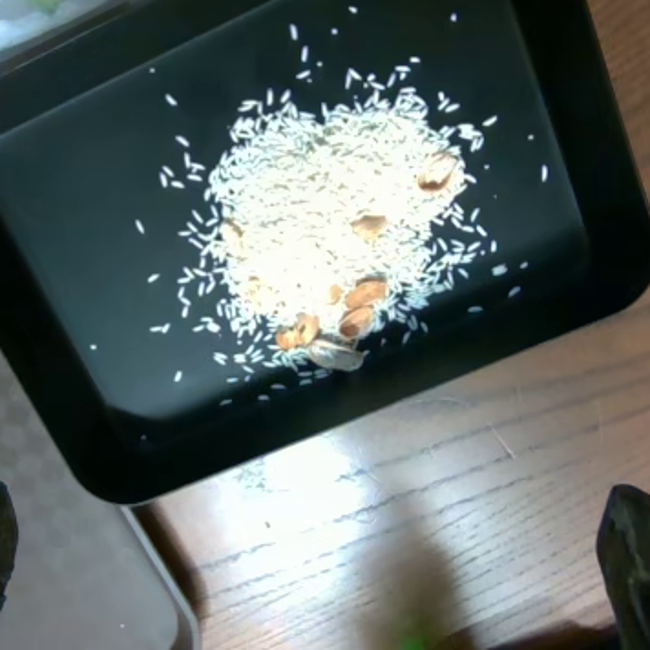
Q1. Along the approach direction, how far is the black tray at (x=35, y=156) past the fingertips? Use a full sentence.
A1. The fingertips would draw level with the black tray at (x=35, y=156) after a forward move of 20.3 centimeters.

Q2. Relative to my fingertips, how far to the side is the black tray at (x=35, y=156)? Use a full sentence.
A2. Seen from the wrist camera, the black tray at (x=35, y=156) is offset from the fingertips by 12.2 centimeters left.

